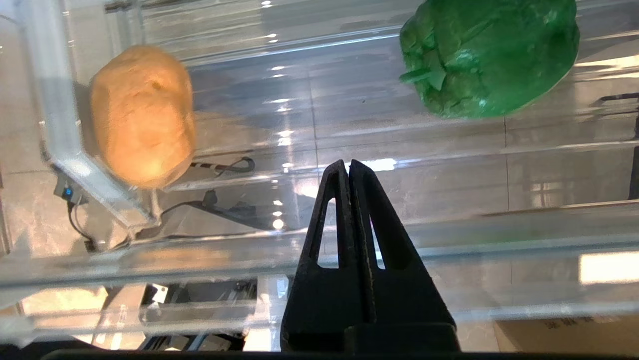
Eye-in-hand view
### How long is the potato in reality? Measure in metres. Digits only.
0.091

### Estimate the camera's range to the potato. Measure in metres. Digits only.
0.196

